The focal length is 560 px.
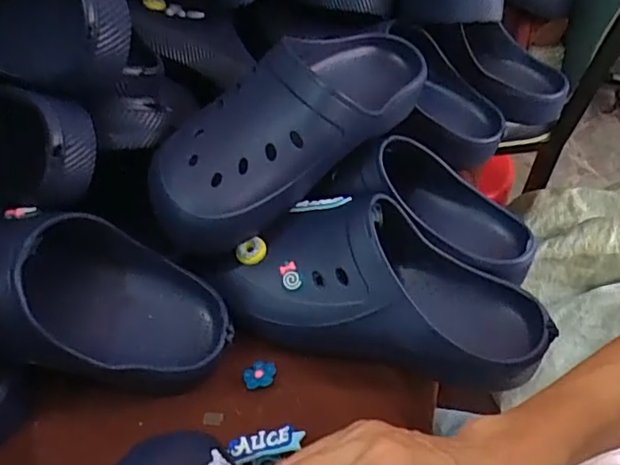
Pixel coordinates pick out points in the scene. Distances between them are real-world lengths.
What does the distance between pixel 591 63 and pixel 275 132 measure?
2.375 feet

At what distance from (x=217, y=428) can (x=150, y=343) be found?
0.271ft

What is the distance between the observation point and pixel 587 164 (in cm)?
172.6

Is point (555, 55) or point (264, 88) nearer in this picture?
point (264, 88)

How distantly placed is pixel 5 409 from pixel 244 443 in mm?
166

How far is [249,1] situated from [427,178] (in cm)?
24.7

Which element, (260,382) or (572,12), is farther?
(572,12)

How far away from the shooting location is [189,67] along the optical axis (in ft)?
1.860

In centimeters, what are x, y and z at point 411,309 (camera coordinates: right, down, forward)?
(7.5, 5.7, 41.4)

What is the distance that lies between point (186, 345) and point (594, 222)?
0.658 meters

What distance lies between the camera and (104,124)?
16.94 inches

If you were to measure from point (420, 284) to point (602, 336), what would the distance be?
46.4 cm

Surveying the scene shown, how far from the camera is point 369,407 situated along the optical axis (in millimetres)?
436

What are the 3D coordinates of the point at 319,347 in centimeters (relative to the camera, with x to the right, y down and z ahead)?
(0.8, 9.0, 44.3)

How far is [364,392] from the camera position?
437mm

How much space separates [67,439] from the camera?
39.7 centimetres

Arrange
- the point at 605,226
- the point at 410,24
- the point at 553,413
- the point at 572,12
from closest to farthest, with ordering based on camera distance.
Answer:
the point at 553,413
the point at 410,24
the point at 605,226
the point at 572,12

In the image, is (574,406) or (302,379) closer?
(574,406)

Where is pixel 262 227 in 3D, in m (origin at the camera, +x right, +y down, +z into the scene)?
(-0.039, -0.004, 0.452)

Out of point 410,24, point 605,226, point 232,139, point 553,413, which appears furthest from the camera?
point 605,226

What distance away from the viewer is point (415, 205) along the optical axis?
0.536m

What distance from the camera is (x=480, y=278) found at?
46.5cm

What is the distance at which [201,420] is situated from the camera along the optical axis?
417mm
